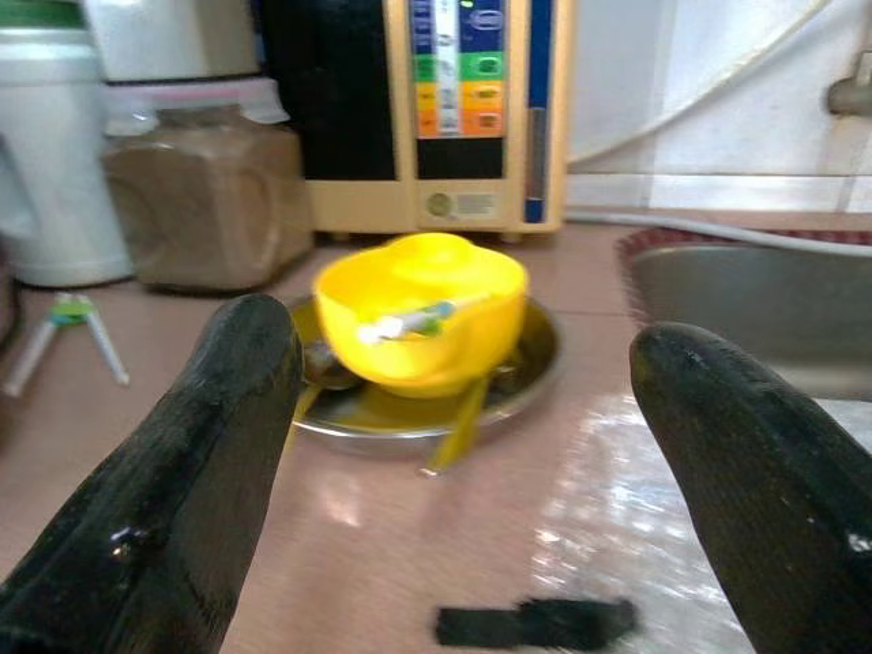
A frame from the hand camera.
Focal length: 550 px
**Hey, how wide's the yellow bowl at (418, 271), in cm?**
10.3 centimeters

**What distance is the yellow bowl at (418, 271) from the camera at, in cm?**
34.0 centimeters

